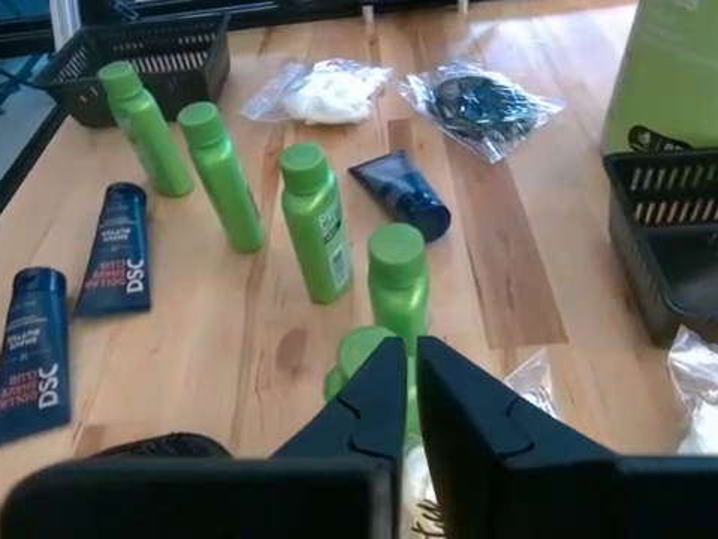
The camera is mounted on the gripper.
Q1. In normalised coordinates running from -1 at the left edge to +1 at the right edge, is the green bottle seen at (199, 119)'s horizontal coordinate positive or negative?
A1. negative

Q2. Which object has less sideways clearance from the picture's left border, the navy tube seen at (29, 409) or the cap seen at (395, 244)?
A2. the navy tube

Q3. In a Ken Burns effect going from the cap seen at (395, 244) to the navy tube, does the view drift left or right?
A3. left

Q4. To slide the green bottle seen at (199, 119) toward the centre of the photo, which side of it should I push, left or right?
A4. left

